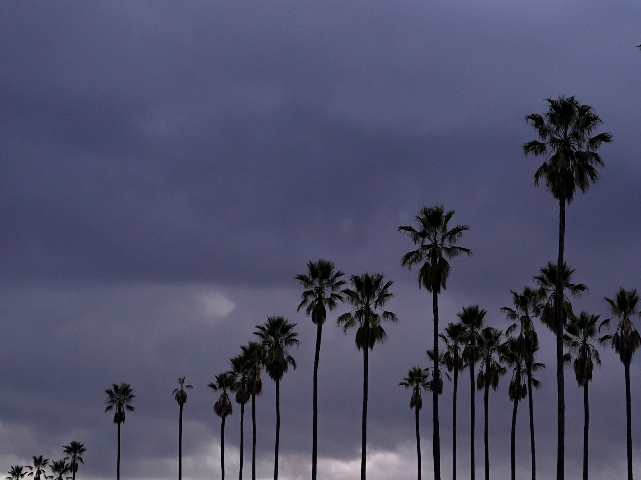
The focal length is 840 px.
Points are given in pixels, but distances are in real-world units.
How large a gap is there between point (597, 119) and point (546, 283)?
54.6 ft

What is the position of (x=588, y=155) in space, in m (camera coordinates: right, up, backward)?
(14.46, 4.54, -44.84)

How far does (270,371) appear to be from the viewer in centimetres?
7814

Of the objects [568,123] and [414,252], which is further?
[414,252]

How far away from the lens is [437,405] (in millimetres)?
54201

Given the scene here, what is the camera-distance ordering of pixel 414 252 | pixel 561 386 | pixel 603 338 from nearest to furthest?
1. pixel 561 386
2. pixel 414 252
3. pixel 603 338

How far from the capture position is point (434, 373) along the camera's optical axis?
5346cm

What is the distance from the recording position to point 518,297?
216 ft

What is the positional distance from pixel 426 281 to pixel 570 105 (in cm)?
1598

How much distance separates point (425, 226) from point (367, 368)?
12.6 meters

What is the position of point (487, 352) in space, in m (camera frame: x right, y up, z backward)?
(15.00, -10.06, -74.71)

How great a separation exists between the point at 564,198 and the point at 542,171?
1.88 m

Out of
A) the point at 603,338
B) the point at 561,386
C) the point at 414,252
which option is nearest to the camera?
the point at 561,386

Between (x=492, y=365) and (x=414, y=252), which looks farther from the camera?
(x=492, y=365)

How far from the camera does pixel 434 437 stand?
55.3m

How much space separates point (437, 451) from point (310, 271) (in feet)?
60.4

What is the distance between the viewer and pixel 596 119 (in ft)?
149

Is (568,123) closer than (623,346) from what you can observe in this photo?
Yes

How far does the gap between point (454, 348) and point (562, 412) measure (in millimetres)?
35659

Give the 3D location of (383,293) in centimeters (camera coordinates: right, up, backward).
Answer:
(472, -404, -6271)

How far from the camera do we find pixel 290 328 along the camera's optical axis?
7772 cm

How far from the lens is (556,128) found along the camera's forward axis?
45409 mm

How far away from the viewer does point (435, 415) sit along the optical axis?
5395cm
